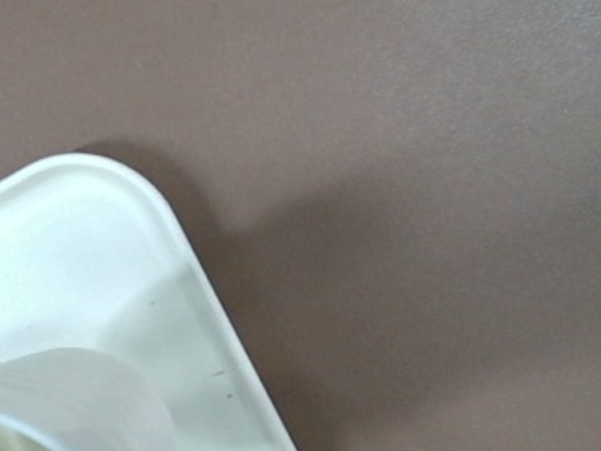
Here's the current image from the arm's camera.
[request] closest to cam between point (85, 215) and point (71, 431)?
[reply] Point (71, 431).
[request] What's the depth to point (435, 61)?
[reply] Approx. 21.7 cm.
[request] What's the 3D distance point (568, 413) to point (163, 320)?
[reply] Approx. 12.8 cm.
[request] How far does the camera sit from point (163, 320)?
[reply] Approx. 22.5 cm.
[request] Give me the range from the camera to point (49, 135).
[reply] Approx. 22.3 cm.
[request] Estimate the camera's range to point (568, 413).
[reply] Approx. 22.8 cm.
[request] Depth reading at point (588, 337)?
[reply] Approx. 22.5 cm.
